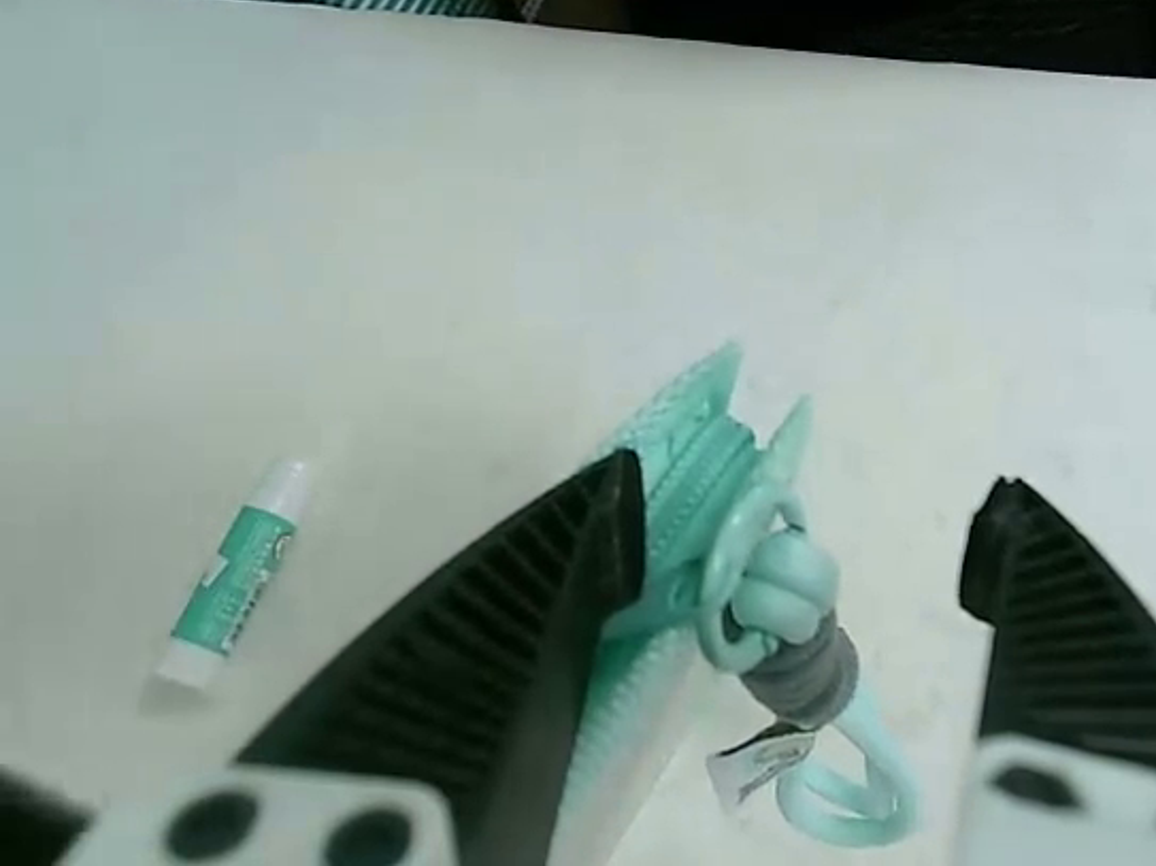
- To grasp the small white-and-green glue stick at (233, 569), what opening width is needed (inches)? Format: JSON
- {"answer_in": 0.7}
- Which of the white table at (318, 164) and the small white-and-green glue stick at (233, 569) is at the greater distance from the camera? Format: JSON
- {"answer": "white table"}
